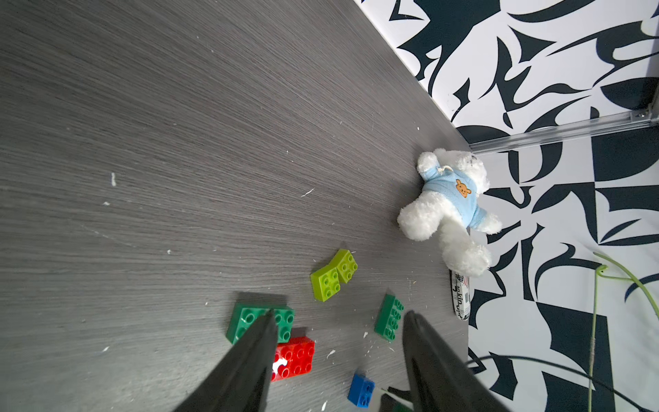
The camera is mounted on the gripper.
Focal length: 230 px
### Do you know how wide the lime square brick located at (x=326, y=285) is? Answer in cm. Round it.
4

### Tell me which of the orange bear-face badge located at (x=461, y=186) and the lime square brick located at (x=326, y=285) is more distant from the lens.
orange bear-face badge

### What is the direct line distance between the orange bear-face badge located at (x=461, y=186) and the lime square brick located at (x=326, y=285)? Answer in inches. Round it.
14

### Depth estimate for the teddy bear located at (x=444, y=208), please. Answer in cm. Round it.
47

